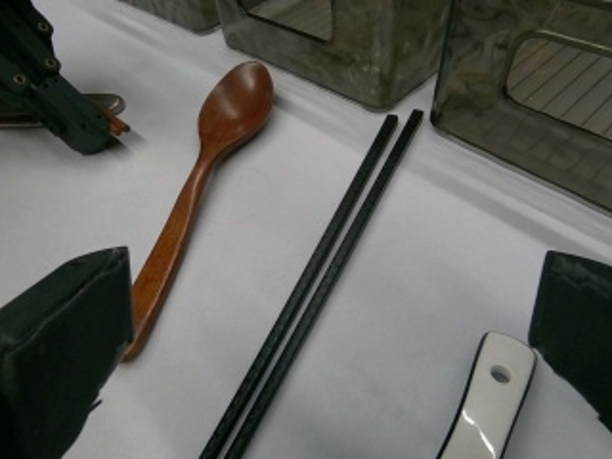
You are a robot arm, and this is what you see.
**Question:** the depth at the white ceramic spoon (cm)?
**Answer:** It's about 12.7 cm away.

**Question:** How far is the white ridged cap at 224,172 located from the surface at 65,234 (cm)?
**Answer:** I don't see the white ridged cap anywhere in the frame.

